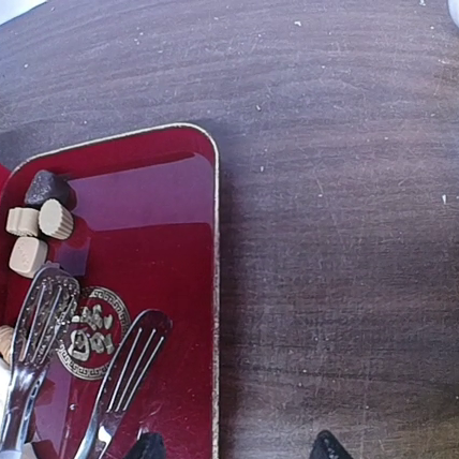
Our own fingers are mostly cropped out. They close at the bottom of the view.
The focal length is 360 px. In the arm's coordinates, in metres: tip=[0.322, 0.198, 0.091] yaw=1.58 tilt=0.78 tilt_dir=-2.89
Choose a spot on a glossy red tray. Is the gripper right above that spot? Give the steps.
Glossy red tray: pixel (142, 243)
Where the gripper would land: (273, 418)
Error right in the image ≈ -0.072 m
Error up in the image ≈ 0.097 m
Image right, in the arm's axes = (cos(yaw), sin(yaw)) = (cos(1.58), sin(1.58)) = (-0.009, 1.000)
Image up, in the arm's axes = (-sin(yaw), cos(yaw)) = (-1.000, -0.009)
Move = error right × image right + error up × image up = -0.072 × (-0.009, 1.000) + 0.097 × (-1.000, -0.009) = (-0.096, -0.073) m
Target = tip + move = (0.322, 0.198) + (-0.096, -0.073) = (0.226, 0.125) m
Length of the move = √((-0.096)² + (-0.073)²) = 0.121 m
Lined up (within 0.02 m)? 0.121 ≥ 0.02, so no
